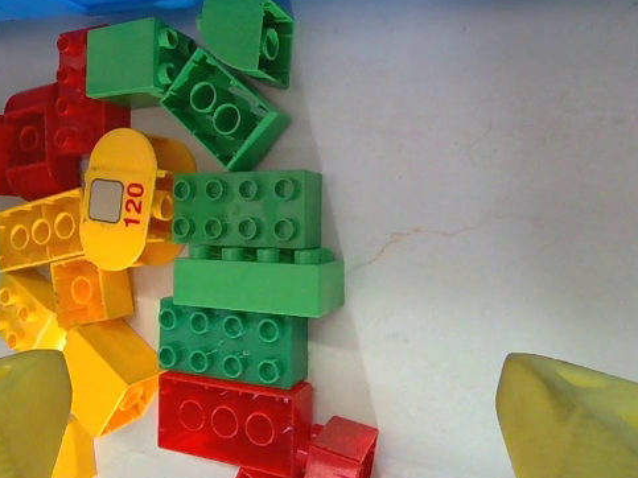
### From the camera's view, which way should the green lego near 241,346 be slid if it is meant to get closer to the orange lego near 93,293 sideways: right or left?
Left.

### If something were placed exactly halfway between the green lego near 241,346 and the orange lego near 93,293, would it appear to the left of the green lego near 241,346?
Yes.

